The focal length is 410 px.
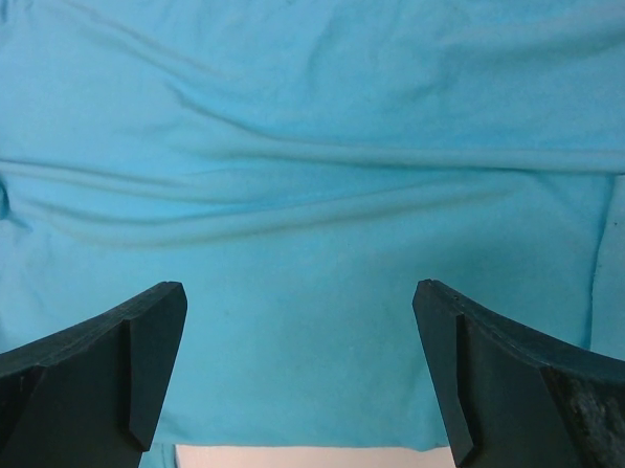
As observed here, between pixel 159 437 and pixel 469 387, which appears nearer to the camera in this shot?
pixel 469 387

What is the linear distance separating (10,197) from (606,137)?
0.448m

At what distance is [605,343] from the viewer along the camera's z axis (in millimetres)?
176

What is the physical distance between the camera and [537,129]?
0.603ft

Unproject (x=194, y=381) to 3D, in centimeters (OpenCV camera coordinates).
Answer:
(-8.2, 10.2, 28.2)

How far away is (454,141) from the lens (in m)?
0.200

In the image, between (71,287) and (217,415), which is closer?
(217,415)

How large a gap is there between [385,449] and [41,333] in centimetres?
31.3

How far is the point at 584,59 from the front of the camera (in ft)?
0.573

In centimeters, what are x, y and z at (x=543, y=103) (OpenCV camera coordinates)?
(10.4, -5.9, 18.2)

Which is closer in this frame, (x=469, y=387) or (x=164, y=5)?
(x=469, y=387)

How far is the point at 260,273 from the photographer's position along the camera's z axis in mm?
254

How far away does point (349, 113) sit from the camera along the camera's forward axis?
0.223 meters

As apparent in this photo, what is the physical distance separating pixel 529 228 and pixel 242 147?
0.547ft

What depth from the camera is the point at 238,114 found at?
0.839 ft

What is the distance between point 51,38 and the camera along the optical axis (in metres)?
0.336

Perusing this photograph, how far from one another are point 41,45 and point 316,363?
343mm

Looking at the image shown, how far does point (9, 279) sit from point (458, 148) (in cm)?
40.3

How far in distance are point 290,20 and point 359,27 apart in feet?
0.145

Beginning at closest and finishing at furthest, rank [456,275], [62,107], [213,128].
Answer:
[456,275] → [213,128] → [62,107]

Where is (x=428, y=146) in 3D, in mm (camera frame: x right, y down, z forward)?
(58, -44, 206)

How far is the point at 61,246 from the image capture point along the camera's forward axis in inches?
13.45

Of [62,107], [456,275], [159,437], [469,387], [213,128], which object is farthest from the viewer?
[62,107]
